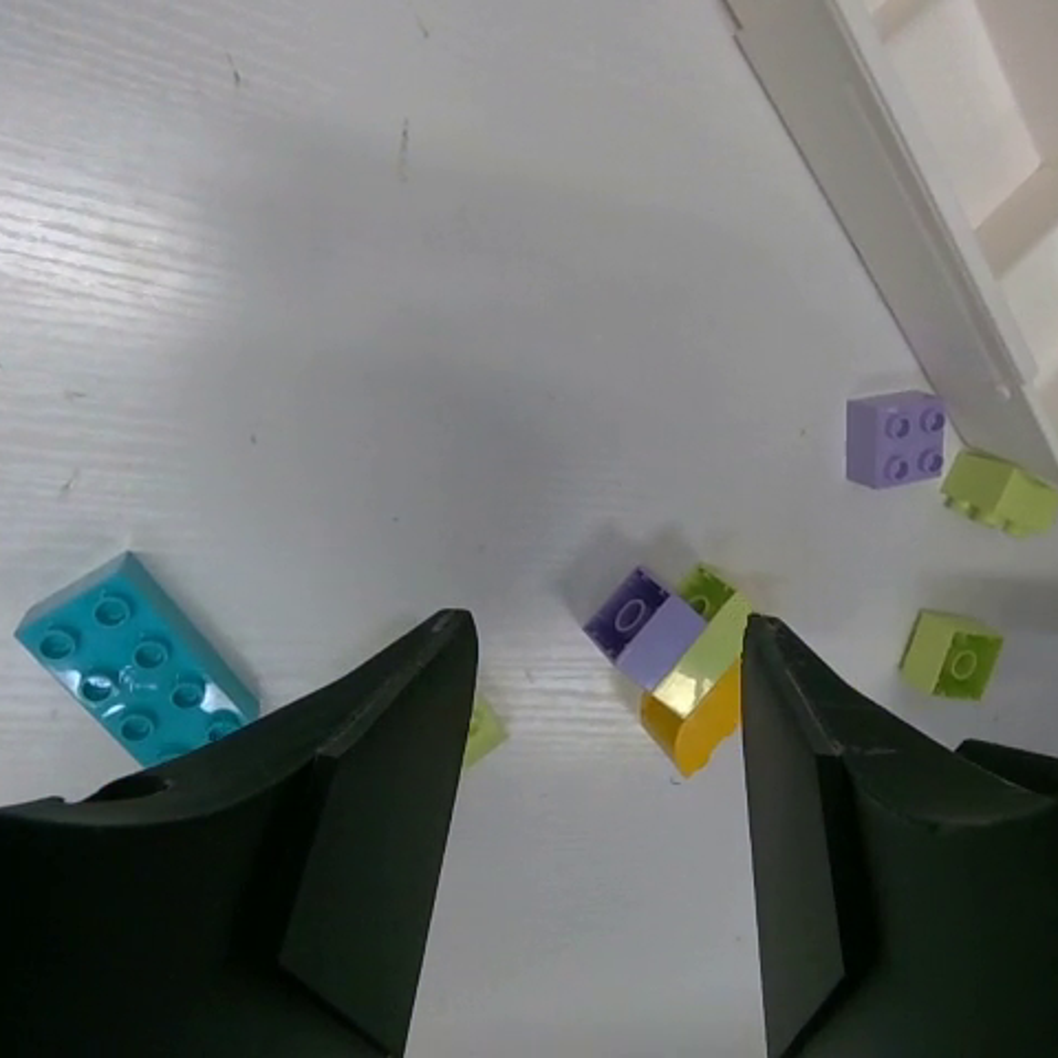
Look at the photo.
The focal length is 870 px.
In a left-right flipped copy of this picture, which side would the purple lego at (x=895, y=428) be on relative to the cyan lego at (x=111, y=638), left or right?
Left.
Passing an item from the spot of the purple lego at (x=895, y=428) to the spot of the cyan lego at (x=111, y=638), which image direction does it move: left or right?
Left.
